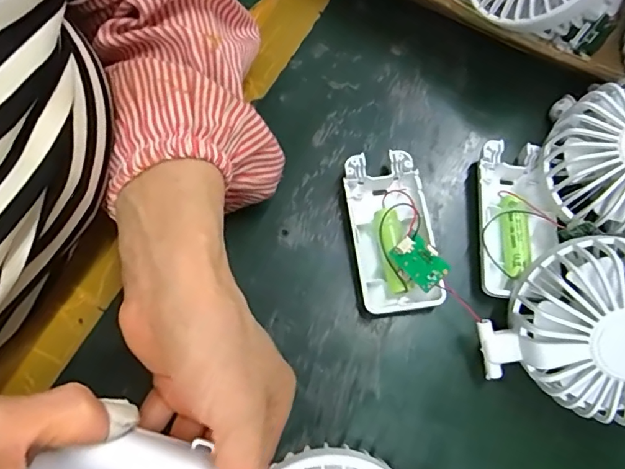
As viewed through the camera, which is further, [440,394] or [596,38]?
[596,38]

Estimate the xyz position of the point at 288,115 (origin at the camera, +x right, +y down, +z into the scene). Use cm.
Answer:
(-1.5, -7.6, 31.3)

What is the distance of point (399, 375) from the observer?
264 mm

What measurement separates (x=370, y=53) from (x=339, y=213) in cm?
11.7

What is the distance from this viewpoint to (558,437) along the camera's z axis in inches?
10.36

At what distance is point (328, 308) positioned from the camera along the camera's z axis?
27.7cm

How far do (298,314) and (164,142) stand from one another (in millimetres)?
117

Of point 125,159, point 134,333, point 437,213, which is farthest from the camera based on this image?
point 437,213

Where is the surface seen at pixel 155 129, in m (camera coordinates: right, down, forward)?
(-0.073, -0.049, 0.228)

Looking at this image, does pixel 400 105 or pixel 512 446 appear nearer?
pixel 512 446

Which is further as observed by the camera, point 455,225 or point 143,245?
point 455,225

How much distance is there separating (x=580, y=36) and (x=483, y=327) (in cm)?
20.6

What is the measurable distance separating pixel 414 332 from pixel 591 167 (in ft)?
0.418

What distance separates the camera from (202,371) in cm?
18.4

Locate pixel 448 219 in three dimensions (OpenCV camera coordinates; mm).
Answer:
(82, -9, 296)

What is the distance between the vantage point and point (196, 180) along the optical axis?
0.219 metres

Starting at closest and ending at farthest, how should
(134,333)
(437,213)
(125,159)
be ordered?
(134,333) → (125,159) → (437,213)

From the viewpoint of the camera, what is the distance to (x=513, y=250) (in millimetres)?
274

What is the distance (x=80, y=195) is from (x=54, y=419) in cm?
9.2

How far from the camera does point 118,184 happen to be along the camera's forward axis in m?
0.231

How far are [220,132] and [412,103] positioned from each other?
0.472 feet

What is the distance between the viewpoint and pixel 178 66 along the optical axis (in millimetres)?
232

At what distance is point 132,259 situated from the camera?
21.2cm
